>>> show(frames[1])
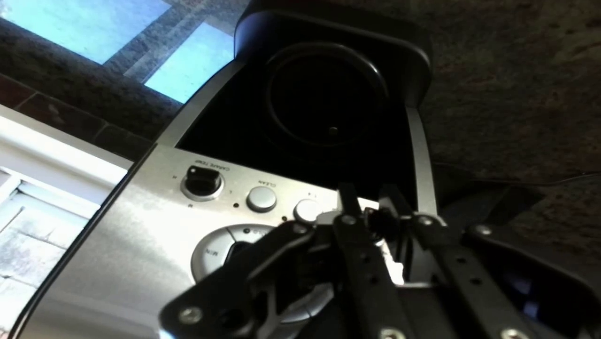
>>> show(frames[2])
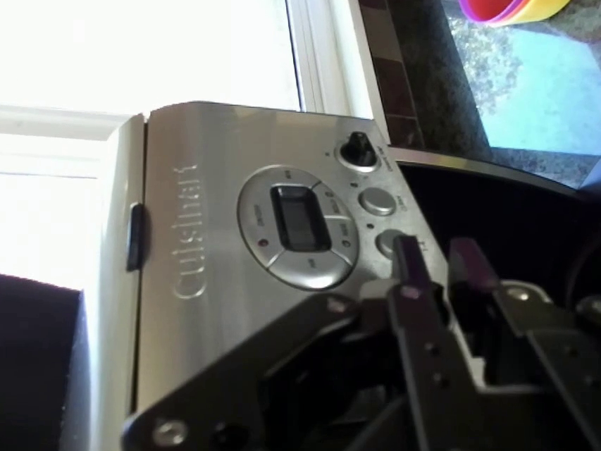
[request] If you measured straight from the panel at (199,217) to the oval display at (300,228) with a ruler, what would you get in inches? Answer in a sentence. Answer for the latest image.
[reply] Measured point to point, the panel at (199,217) and the oval display at (300,228) are 1.4 inches apart.
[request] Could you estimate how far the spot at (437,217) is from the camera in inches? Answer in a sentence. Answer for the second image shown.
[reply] The distance between the lens and the spot at (437,217) is 11.9 inches.
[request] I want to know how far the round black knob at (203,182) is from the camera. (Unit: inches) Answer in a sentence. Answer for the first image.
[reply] Relative to the camera, the round black knob at (203,182) sits at a depth of 6.5 inches.
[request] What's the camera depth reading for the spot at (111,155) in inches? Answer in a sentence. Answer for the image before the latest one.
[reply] The distance between the lens and the spot at (111,155) is 19.1 inches.
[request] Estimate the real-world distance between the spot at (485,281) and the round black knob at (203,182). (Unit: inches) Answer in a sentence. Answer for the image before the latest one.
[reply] From the spot at (485,281) to the round black knob at (203,182) it is 4.9 inches.
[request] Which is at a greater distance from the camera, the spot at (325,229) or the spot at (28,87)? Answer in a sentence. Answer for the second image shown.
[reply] Between the spot at (325,229) and the spot at (28,87), the object deeper in the scene is the spot at (28,87).
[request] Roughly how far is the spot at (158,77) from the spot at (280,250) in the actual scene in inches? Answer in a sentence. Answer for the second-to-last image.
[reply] The actual distance between the spot at (158,77) and the spot at (280,250) is close to 16.5 inches.
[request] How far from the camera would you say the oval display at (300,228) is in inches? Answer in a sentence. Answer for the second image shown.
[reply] The estimated depth of the oval display at (300,228) from the camera is 7.0 inches.
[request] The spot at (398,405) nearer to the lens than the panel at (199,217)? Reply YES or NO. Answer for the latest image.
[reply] YES
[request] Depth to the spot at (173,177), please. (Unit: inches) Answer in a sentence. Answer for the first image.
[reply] The scene depth at the spot at (173,177) is 6.6 inches.
